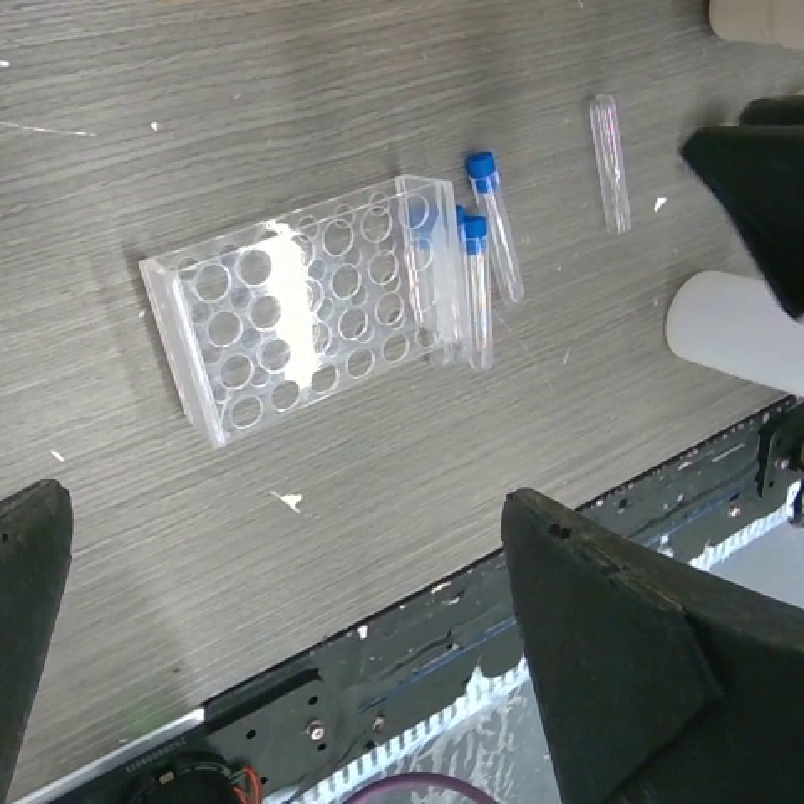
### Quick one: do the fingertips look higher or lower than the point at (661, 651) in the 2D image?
higher

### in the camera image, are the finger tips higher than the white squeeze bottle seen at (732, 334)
no

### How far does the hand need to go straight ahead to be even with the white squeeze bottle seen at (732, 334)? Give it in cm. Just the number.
22.8

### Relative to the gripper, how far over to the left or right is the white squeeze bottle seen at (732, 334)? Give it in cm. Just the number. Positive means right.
26.5

